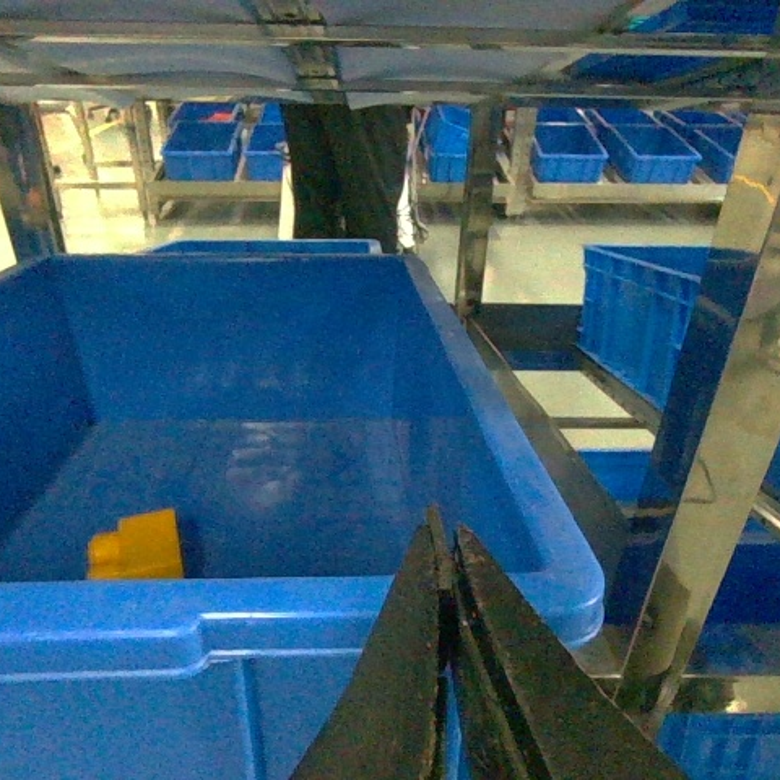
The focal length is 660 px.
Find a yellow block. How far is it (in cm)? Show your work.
Location: (143, 548)
Opposite edges: (89, 545), (178, 543)
Span in the image = √((178 − 89)² + (545 − 543)²) = 89 px
True span ≈ 5.7 cm
Depth = focal length × true span ÷ span in the image = 660 × 5.7 ÷ 89 = 42.3 cm
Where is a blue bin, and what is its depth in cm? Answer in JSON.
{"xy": [73, 402], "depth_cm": 61.9}
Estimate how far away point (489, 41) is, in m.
0.428
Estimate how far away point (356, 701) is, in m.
0.065
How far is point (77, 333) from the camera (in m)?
0.624
